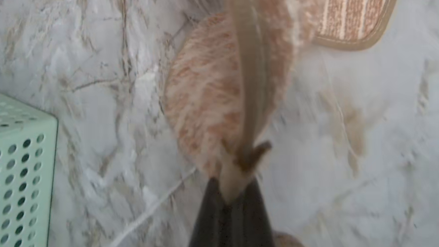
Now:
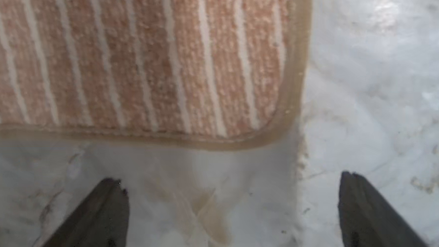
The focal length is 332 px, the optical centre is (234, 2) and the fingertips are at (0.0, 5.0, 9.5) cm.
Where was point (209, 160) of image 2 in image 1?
[363, 87]
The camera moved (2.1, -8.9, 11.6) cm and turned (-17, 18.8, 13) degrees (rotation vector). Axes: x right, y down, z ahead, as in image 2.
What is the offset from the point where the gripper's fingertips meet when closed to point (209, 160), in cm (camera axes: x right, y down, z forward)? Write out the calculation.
Same point in image 1: (363, 87)
Lens distortion: small
With the camera's turn undone = (363, 87) rotated by (17, -18.8, -13) degrees = (250, -32)
Parallax in y = -32 - 160 = -192 px
Pixels from centre = -32 - 2 = -34 px
Depth = (focal length · move down - pixels from centre · move ahead) / parallax = (332 · (-8.9) - (-34) · 11.6) / (-192) = (-2954.8 - (-394.4)) / (-192) = -2560.4 / (-192) = 13.3 cm
Right of the camera ≈ -1.0 cm
Down from the camera ≈ 5.9 cm
From the fingertips = (right, down, depth) - fingertips = (-1.0, 5.9, 13.3) - (0.0, 5.0, 9.5) = (-1.0, 0.9, 3.8) cm
If I closed now, would that point be between the fingertips? no
